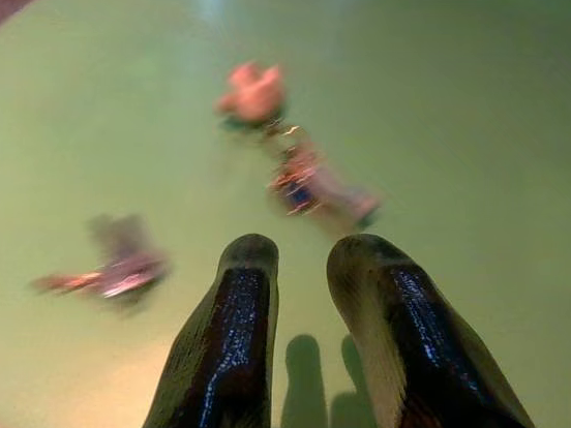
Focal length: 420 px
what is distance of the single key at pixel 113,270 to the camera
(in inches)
About 7.9 in.

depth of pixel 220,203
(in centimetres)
About 23.2 cm.

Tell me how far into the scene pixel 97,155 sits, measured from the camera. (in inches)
About 9.7 in.

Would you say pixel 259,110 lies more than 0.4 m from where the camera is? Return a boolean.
False

